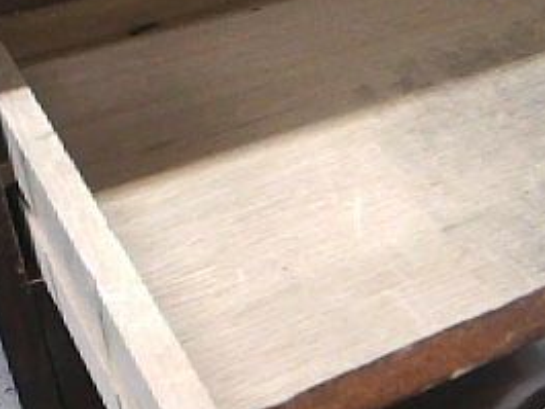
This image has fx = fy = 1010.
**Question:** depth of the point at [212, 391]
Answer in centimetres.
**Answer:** 25.1 cm

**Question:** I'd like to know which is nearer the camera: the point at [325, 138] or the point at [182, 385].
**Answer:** the point at [182, 385]

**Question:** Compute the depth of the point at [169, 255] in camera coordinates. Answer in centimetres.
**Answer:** 28.7 cm

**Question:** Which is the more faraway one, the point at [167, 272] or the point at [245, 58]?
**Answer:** the point at [245, 58]

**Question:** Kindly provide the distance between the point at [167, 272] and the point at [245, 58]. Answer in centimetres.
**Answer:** 10.2 cm

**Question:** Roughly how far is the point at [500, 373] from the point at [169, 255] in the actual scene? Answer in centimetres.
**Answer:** 13.7 cm

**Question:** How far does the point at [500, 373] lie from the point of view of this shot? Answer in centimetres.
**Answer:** 16.9 cm

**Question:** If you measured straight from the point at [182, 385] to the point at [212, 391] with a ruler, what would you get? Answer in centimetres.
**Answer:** 7.1 cm

